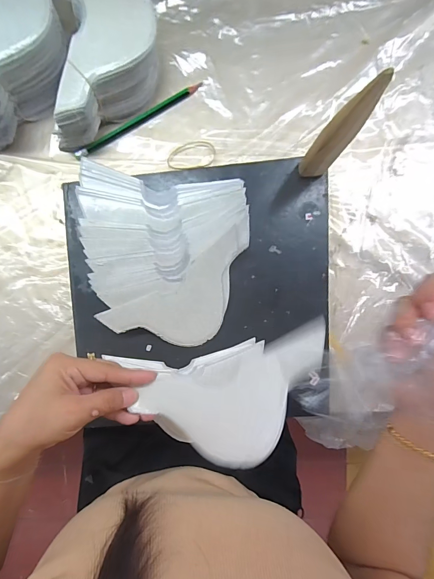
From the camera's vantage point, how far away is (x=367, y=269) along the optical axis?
1.462 feet

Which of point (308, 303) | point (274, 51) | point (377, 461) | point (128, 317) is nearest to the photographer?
point (377, 461)

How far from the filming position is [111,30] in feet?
1.255

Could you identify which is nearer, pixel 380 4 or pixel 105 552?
pixel 105 552

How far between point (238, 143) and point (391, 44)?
0.188m

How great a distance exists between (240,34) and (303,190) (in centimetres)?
19.4

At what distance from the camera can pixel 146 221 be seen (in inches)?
14.85

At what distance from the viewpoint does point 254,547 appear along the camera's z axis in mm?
222

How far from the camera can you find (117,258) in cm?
36.5

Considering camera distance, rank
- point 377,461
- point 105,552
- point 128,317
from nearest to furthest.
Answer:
point 105,552
point 377,461
point 128,317

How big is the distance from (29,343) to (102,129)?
0.909 feet

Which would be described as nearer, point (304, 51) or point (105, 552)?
point (105, 552)

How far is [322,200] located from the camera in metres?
0.430

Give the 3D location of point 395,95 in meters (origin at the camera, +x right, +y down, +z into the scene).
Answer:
(0.189, -0.202, 0.470)

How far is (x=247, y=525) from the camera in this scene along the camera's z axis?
240 millimetres

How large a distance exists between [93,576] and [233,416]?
0.513 ft

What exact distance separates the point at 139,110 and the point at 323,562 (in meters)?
0.497

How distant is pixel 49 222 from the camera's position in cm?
41.9

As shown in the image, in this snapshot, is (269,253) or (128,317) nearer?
(128,317)

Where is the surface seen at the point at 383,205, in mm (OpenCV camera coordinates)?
(184, -85, 456)

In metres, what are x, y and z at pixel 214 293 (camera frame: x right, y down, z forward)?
(-0.008, 0.012, 0.392)

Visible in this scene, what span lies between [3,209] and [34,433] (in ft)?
1.021

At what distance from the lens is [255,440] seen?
269 mm
